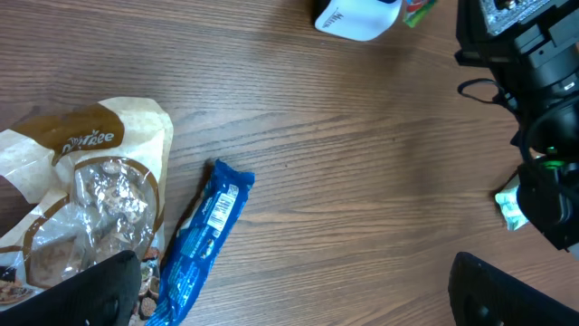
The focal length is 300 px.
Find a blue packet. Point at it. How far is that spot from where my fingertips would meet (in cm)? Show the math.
Where the fingertips would meet: at (287, 268), depth ≈ 9.5 cm
Blue packet: at (204, 231), depth ≈ 29.2 cm
Ahead = object depth - fingertip depth = 29.2 - 9.5 = 19.7 cm
Right of the fingertips ≈ -8.5 cm
Down from the fingertips ≈ 3.3 cm
Distance = sqrt(ahead^2 + right^2 + down^2) = sqrt(19.7^2 + (-8.5)^2 + 3.3^2) = 21.7 cm
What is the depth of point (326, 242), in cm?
39.1
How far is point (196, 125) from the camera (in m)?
0.318
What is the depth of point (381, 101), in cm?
41.2
